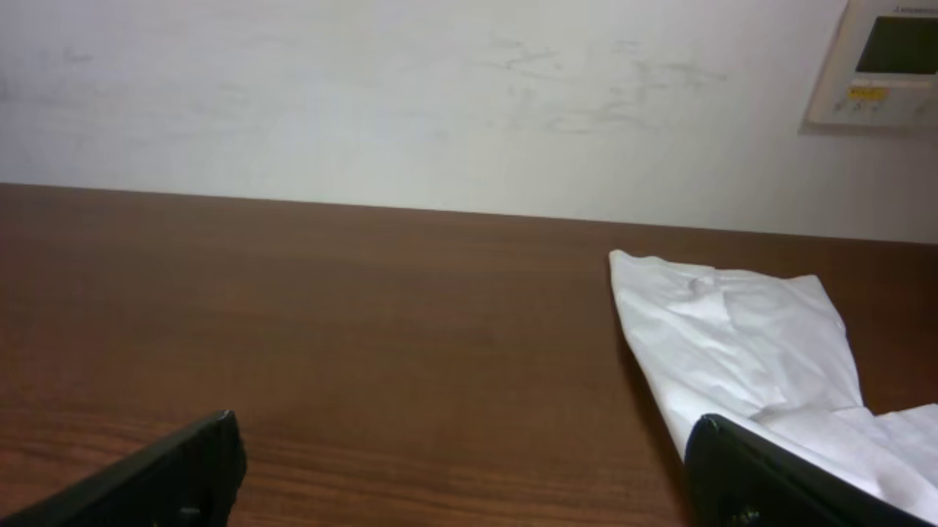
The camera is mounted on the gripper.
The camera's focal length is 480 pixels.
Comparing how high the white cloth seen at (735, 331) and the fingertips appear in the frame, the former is higher.
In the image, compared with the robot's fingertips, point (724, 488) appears lower.
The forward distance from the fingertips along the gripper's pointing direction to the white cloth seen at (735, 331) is 28.1 cm.
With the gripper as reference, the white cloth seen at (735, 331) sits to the right.
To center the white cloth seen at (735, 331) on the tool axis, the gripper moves 23.5 cm right and 15.7 cm down.
